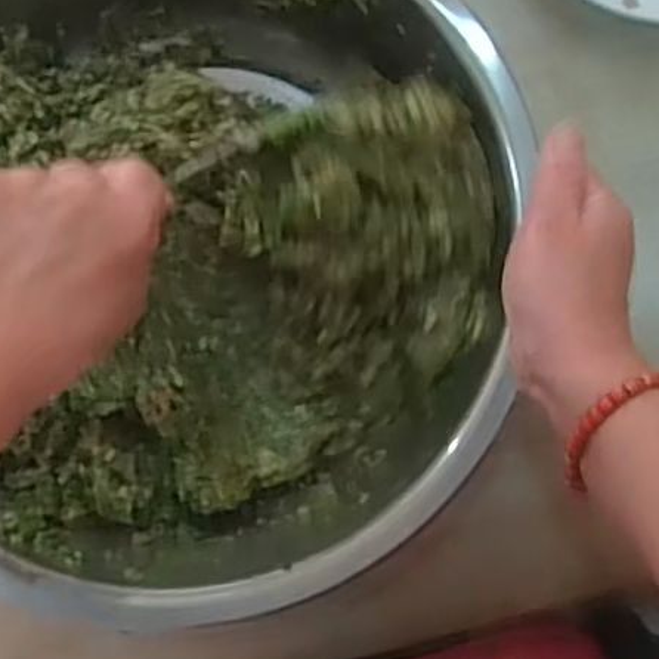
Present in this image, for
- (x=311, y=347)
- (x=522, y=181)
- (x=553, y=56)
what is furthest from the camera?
(x=553, y=56)

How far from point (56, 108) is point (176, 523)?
226 mm

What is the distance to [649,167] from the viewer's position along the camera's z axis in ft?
1.784

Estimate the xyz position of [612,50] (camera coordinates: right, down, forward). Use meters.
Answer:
(0.165, -0.163, 0.533)

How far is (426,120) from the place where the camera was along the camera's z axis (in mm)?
438

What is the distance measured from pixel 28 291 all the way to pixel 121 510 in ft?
0.572

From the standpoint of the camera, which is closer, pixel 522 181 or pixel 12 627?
pixel 522 181

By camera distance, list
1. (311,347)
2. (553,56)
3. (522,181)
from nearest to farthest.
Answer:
(522,181) → (311,347) → (553,56)

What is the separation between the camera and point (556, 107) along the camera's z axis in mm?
551

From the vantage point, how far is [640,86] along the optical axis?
0.533 metres

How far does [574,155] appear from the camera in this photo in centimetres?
42.6

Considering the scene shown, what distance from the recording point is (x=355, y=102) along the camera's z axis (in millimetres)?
435

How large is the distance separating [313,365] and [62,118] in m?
0.186

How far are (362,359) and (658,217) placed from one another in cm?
20.5

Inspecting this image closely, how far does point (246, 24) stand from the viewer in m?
0.525

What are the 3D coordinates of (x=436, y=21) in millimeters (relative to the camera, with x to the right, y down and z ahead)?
(52, -148, 443)

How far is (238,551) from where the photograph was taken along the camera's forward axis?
47.5 centimetres

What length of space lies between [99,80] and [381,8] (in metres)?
0.157

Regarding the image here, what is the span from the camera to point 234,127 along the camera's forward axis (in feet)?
1.581

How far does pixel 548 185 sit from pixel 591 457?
4.89 inches

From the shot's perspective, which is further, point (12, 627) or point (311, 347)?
point (12, 627)

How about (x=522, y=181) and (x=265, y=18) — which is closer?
(x=522, y=181)

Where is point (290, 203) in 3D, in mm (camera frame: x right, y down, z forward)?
(-18, -60, 444)
